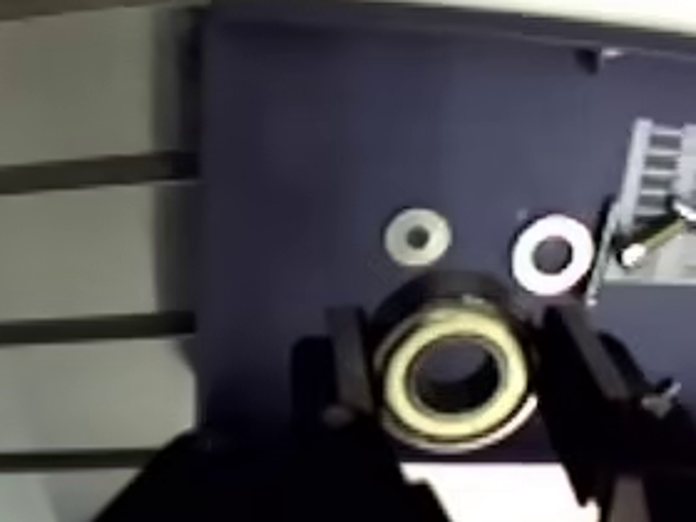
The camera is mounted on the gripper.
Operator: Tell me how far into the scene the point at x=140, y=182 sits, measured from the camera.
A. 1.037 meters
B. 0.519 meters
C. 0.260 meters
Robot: C. 0.260 meters
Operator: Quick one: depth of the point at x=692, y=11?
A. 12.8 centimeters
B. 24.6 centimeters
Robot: B. 24.6 centimeters
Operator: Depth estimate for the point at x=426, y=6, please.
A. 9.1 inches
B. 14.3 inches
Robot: A. 9.1 inches
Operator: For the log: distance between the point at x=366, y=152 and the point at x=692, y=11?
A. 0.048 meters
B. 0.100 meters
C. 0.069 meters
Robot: B. 0.100 meters
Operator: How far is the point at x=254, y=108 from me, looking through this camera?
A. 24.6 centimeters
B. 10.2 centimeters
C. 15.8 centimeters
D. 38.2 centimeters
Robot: A. 24.6 centimeters
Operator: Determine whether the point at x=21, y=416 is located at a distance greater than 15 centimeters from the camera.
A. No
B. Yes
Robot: B. Yes
